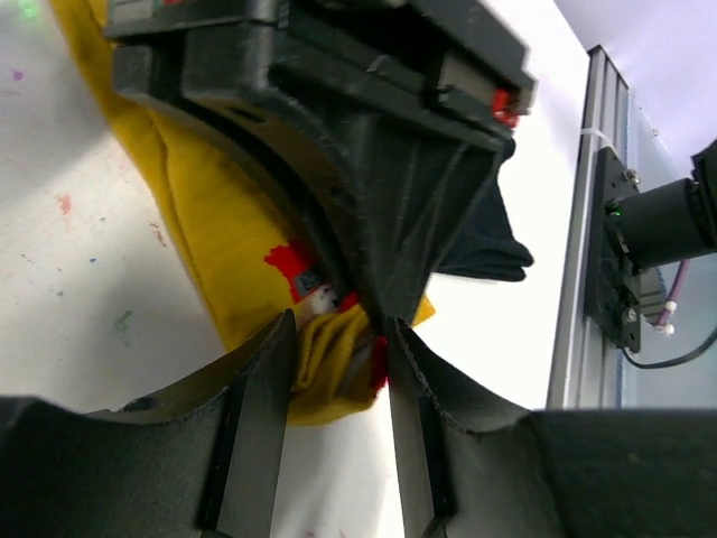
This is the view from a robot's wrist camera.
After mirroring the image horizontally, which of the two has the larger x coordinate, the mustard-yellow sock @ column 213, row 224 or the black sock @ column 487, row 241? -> The mustard-yellow sock.
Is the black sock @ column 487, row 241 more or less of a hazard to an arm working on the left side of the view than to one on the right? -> Less.
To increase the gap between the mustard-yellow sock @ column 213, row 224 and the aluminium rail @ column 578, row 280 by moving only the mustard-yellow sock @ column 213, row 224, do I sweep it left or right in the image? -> Left.
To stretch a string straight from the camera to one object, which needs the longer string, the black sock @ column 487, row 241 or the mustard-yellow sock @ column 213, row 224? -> The black sock.
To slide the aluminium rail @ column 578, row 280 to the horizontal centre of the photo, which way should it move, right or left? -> Left.
